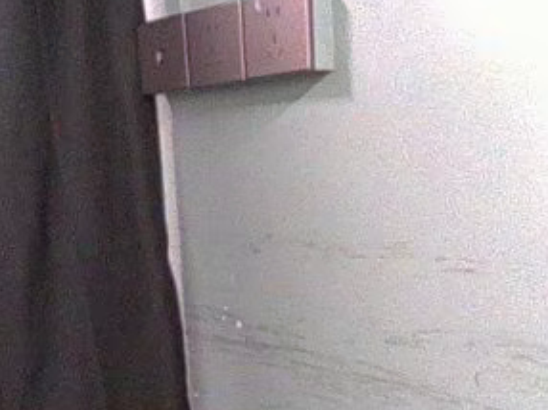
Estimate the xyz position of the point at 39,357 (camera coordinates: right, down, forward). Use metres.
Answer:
(-0.299, 0.195, 0.925)

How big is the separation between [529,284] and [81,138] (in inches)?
20.28

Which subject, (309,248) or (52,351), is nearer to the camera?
(309,248)

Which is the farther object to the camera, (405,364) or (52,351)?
(52,351)

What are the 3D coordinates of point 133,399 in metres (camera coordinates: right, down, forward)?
(-0.185, 0.258, 0.973)

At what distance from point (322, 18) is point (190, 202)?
0.292 metres

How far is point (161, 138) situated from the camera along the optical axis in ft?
3.097

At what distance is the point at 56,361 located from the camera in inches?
36.61

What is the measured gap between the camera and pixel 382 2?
0.745 m

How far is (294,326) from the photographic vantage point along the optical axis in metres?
0.879

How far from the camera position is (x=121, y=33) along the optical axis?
0.899m

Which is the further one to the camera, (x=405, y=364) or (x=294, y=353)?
(x=294, y=353)

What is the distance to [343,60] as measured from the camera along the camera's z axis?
779 millimetres

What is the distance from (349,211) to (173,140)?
25.9 cm

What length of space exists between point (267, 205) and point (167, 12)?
0.840ft

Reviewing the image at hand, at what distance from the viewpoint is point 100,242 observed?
92.8 cm

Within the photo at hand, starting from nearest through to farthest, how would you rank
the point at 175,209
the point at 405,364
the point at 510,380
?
the point at 510,380
the point at 405,364
the point at 175,209

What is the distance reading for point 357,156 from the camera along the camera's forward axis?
0.788 m

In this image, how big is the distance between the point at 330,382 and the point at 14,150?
0.452 meters

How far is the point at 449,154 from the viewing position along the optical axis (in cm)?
72.9

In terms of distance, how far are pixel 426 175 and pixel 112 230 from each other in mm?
391

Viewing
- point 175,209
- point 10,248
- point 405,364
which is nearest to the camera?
point 405,364

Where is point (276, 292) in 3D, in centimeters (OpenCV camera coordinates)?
(0.2, 10.2, 88.6)
